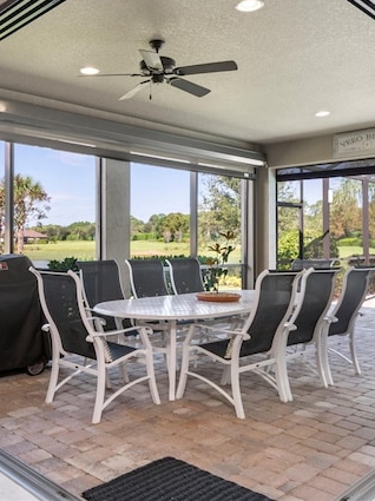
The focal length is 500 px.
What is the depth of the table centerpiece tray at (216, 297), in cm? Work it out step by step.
Edge pixels: (196, 296), (240, 298)
Real size ≈ 35.5 cm
Apparent size = √((240 − 196)² + (298 − 296)²) = 44 px
Depth = focal length × real size / apparent size = 500 × 35.5 / 44 = 403.4 cm
